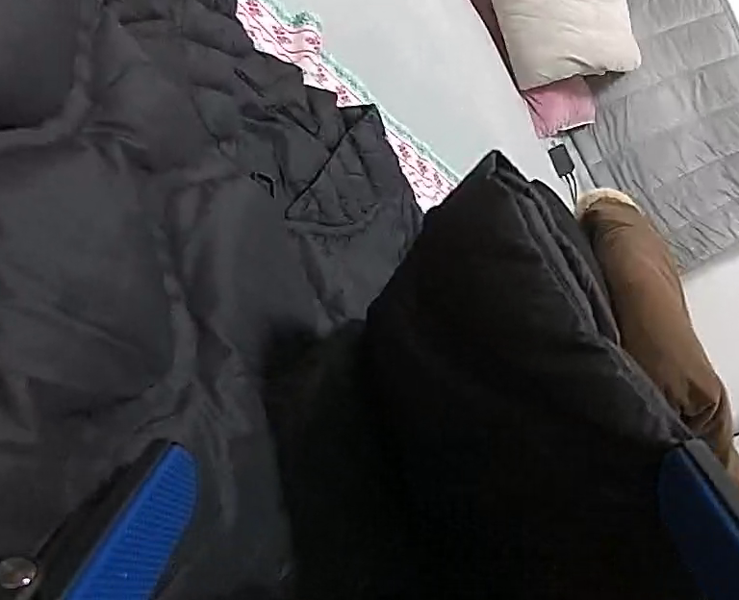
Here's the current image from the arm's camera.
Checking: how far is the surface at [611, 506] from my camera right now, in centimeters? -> 11.4 centimeters.
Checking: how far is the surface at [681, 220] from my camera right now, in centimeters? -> 158.8 centimeters.
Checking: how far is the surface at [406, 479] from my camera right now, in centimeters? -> 16.9 centimeters.
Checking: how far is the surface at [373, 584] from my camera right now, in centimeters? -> 16.1 centimeters.
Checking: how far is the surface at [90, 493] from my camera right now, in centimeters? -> 9.9 centimeters.
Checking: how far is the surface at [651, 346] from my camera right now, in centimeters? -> 50.5 centimeters.
